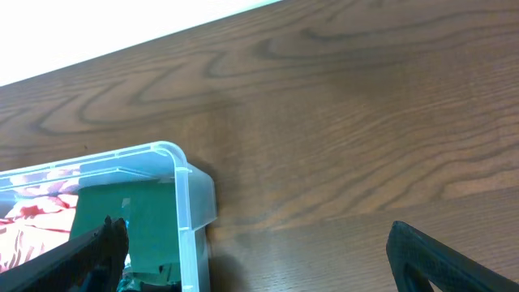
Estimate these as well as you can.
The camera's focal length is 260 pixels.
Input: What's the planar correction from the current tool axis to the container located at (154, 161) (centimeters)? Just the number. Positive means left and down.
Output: (+11.7, +6.9)
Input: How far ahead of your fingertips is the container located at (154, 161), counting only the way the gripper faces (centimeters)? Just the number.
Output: 19.0
